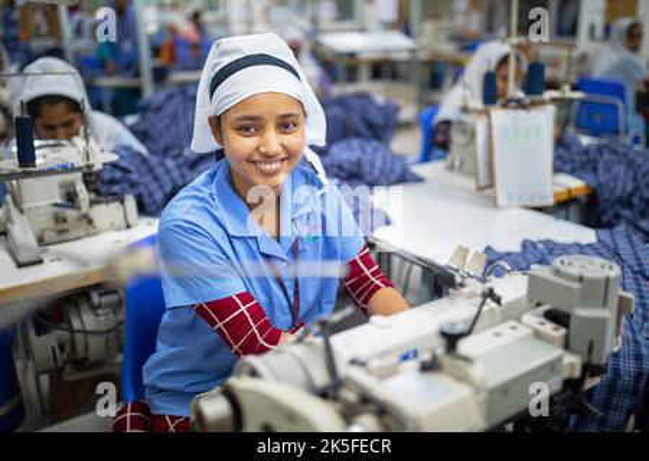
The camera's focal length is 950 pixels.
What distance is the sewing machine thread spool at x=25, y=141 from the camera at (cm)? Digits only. 290.8
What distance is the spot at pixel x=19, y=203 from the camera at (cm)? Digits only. 315.0
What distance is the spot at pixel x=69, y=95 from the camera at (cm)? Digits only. 355.5
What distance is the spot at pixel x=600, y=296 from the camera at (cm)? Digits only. 209.0
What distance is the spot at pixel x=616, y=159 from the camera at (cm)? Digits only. 396.0
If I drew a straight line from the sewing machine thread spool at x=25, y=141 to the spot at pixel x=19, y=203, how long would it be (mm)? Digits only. 318
